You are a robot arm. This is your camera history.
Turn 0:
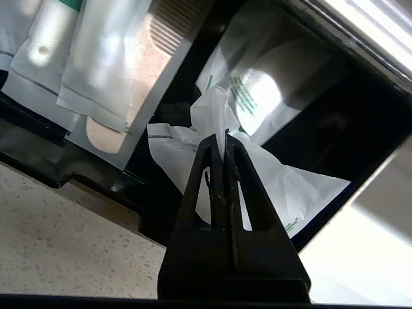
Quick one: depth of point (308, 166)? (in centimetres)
15.8 centimeters
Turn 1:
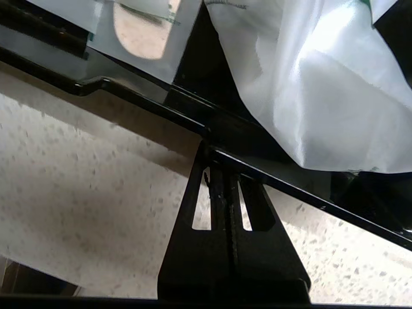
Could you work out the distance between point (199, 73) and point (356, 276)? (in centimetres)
17.1 centimeters
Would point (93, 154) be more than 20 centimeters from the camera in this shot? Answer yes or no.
no
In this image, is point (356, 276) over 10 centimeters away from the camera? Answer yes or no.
yes
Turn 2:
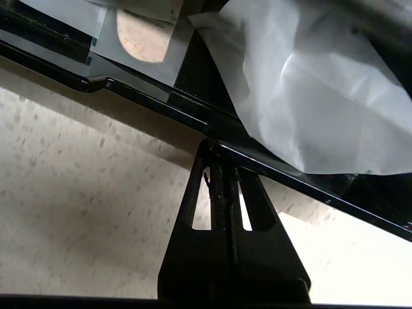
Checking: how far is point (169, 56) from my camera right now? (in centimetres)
13.7 centimeters
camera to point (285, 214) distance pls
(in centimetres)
16.9 centimeters
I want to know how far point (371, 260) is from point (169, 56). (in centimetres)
17.8 centimeters
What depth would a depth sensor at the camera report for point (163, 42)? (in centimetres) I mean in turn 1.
13.2 centimeters
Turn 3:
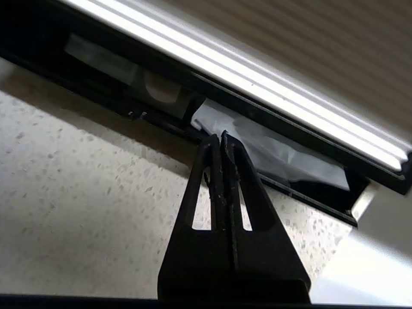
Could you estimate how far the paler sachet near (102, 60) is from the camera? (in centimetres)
15.8 centimeters
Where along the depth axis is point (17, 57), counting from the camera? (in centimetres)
13.9 centimeters
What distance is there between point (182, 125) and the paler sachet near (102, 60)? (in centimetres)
5.9 centimeters
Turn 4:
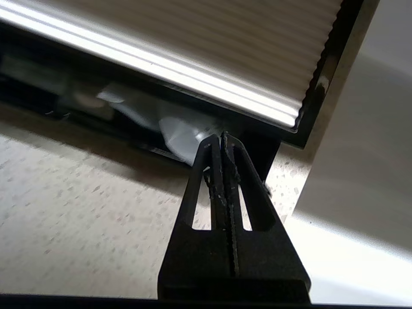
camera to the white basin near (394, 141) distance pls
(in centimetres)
36.7 centimeters
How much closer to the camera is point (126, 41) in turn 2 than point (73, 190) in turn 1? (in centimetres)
3.4 centimeters
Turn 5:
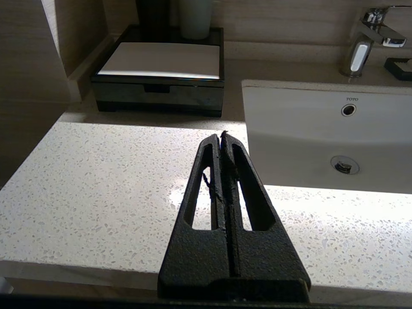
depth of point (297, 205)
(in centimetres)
33.8 centimeters
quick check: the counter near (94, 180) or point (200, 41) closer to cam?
the counter near (94, 180)
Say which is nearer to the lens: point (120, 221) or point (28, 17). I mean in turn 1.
point (28, 17)
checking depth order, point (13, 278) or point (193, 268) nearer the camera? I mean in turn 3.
point (193, 268)
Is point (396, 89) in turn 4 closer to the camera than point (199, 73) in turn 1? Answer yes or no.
no
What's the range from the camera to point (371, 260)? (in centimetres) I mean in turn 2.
18.3 centimeters
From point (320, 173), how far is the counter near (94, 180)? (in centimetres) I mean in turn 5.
44.2 centimeters
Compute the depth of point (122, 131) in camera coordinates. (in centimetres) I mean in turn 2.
15.0 centimeters
